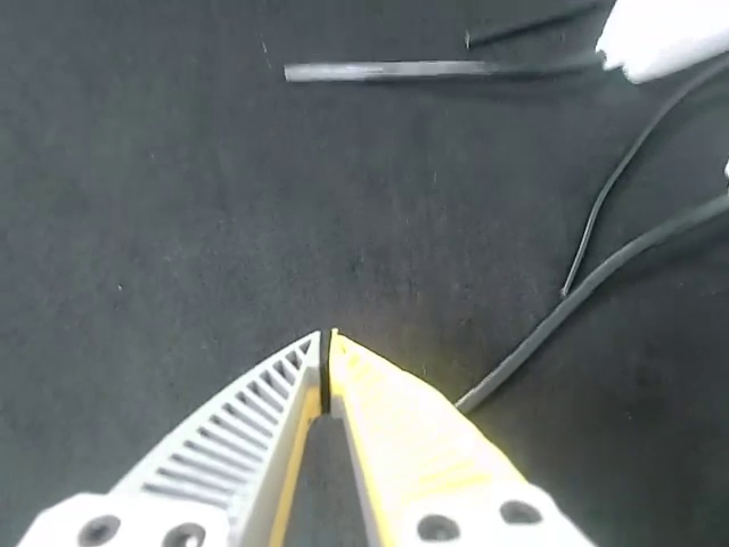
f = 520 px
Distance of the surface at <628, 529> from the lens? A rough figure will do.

15 centimetres

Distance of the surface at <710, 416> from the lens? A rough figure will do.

16 centimetres

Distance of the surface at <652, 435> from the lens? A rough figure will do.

16 centimetres

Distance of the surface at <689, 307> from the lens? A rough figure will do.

17 centimetres

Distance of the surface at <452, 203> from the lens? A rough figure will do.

20 centimetres

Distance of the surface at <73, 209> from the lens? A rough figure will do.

22 centimetres

